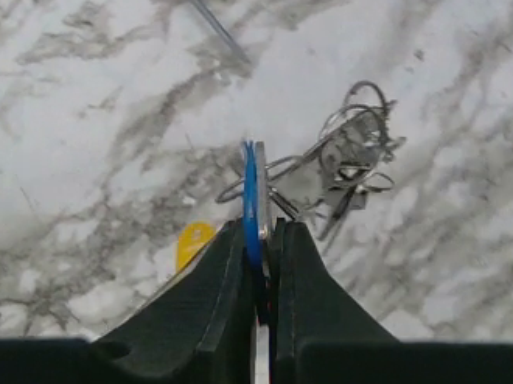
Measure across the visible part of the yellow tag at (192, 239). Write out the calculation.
Real span ≈ 2.8 cm
Opposite edges: (176, 257), (207, 224)
Span in the image = √((207 - 176)² + (257 - 224)²) = 45 px
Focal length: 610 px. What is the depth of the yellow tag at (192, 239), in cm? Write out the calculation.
Distance from the camera = focal length · real span / span in the image = 610 · 2.8 / 45 = 38.0 cm
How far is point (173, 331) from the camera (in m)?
0.079
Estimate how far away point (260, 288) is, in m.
0.120
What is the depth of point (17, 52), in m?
0.414
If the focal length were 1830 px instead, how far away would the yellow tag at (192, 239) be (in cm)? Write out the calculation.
Distance from the camera = focal length · real span / span in the image = 1830 · 2.8 / 45 = 113.9 cm
